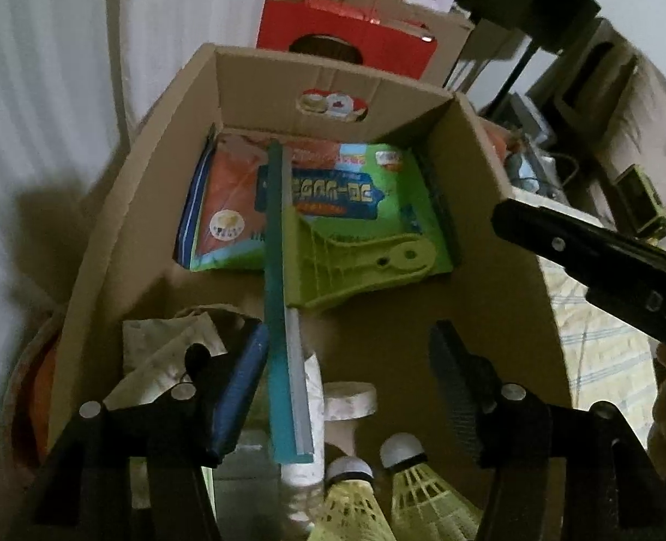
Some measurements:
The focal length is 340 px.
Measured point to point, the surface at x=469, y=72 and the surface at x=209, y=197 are 1.036 m apart.
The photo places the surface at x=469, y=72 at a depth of 0.898 m.
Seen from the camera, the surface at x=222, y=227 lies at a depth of 0.226 m.
